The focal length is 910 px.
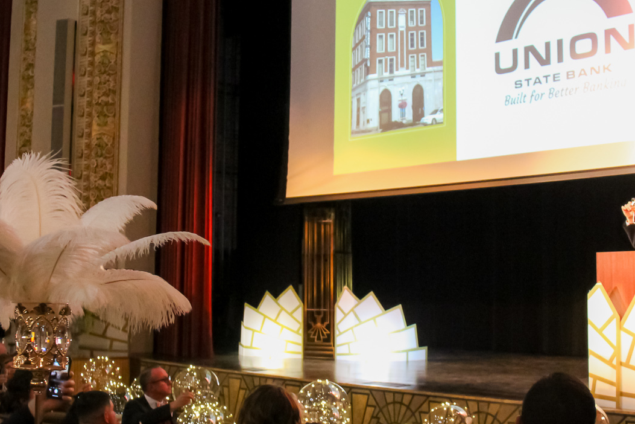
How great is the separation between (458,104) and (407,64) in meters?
0.74

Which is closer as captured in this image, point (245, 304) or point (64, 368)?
point (64, 368)

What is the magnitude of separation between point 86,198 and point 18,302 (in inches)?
290

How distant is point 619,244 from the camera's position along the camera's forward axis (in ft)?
30.0

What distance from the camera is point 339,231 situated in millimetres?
9745

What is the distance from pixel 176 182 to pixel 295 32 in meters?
2.00

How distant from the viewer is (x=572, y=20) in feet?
22.3

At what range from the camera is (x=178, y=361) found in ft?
28.8

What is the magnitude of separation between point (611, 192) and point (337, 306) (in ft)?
9.74

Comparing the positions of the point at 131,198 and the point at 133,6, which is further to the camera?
the point at 133,6

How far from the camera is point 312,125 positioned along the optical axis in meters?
9.27

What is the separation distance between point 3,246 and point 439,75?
19.7 ft

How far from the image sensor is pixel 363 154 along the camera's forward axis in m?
8.64

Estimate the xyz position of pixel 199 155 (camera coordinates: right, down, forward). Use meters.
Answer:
(-1.22, -0.59, 9.51)

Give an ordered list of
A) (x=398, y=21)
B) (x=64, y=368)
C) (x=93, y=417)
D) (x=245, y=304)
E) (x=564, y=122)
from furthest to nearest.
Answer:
1. (x=245, y=304)
2. (x=398, y=21)
3. (x=564, y=122)
4. (x=93, y=417)
5. (x=64, y=368)

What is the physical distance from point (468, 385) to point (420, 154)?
7.59 feet

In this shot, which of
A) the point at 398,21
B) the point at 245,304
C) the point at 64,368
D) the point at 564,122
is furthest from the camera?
the point at 245,304

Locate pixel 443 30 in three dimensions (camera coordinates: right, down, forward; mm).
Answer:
(1083, -1552, 7817)

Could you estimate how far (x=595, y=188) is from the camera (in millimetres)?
9130

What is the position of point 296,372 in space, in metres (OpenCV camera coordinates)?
(-0.17, 1.33, 7.48)

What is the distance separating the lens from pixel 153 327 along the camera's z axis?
97.3 inches

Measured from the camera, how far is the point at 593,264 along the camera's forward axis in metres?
9.28

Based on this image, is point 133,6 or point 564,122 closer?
point 564,122
